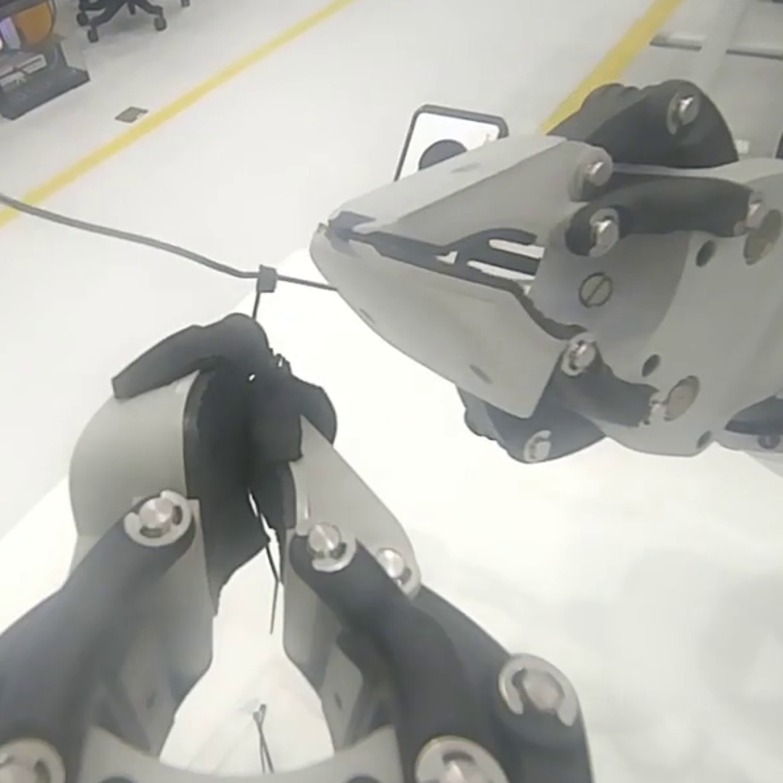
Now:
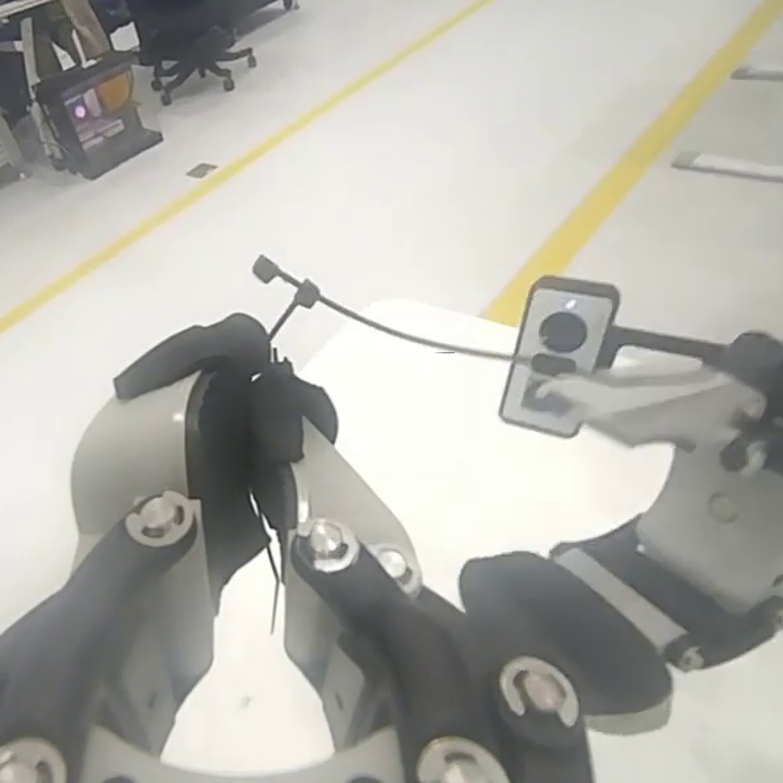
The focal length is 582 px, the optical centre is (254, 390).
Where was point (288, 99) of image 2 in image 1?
[223, 42]
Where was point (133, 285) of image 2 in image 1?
[58, 235]
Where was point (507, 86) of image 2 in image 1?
[443, 41]
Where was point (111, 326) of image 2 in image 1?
[34, 277]
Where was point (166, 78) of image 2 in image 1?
[92, 11]
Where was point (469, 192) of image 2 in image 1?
[403, 148]
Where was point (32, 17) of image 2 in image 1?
out of view
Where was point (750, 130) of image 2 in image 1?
hidden
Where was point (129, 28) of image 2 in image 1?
out of view
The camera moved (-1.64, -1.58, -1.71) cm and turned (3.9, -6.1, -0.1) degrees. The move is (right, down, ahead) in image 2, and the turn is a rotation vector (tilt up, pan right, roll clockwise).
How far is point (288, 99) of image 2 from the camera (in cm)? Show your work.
Match in image 1: (223, 42)
Lens distortion: small
With the camera's turn undone = (223, 42) rotated by (-3.9, 6.1, 0.1) degrees = (286, 94)
Shift in y = 94 - 99 = -5 px, too small to triangulate
Estimated depth: about 312.6 cm
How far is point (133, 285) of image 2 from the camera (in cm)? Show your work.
Match in image 1: (58, 235)
Lens distortion: small
With the camera's turn undone = (58, 235) rotated by (-3.9, 6.1, 0.1) degrees = (128, 280)
Shift in x = 128 - 133 = -5 px, too small to triangulate
Estimated depth: about 214.2 cm
